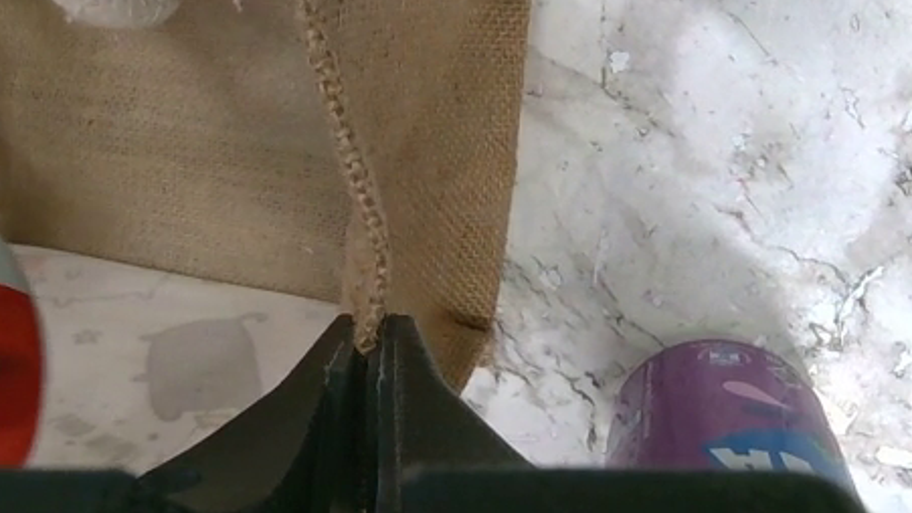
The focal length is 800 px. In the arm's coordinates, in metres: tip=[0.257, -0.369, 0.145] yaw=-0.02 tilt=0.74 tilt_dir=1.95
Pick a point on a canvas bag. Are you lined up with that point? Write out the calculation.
Canvas bag: at (274, 106)
Going straight down, the gripper lands at: (507, 223)
Offset right in the image ≈ -0.081 m
Offset up in the image ≈ 0.036 m
Image right, in the arm's axes = (cos(yaw), sin(yaw)) = (cos(-0.02), sin(-0.02)) = (1.000, -0.020)
Image up, in the arm's axes = (-sin(yaw), cos(yaw)) = (0.020, 1.000)
Move = offset right · image right + offset up · image up = -0.081 · (1.000, -0.020) + 0.036 · (0.020, 1.000) = (-0.080, 0.038) m
New position = tip + move = (0.257, -0.369) + (-0.080, 0.038) = (0.177, -0.331) m
Distance to move = √((-0.080)² + 0.038²) = 0.089 m
Lined up (within 0.02 m)? 0.089 ≥ 0.02, so no
